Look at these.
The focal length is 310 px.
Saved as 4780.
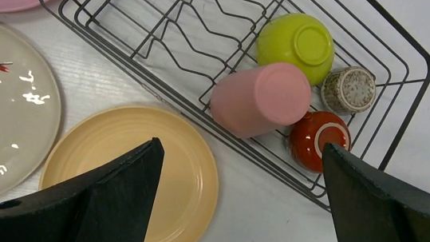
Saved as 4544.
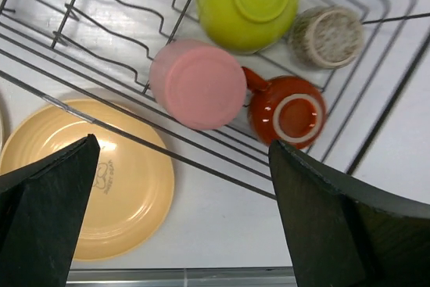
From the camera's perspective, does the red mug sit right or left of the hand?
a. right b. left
a. right
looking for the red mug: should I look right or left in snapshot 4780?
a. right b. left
a. right
